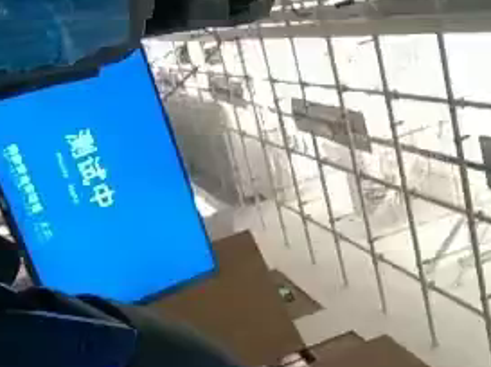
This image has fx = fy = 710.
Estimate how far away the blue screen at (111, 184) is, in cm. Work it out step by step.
True span ≈ 32.1 cm
Edge pixels: (10, 219), (182, 160)
Span in pixels = √((182 - 10)² + (219 - 160)²) = 182 px
Distance = focal length × true span / span in pixels = 710 × 32.1 / 182 = 125.2 cm
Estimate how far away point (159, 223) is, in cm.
127.2
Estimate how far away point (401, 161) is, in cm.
442.1
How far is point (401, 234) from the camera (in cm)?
475.0
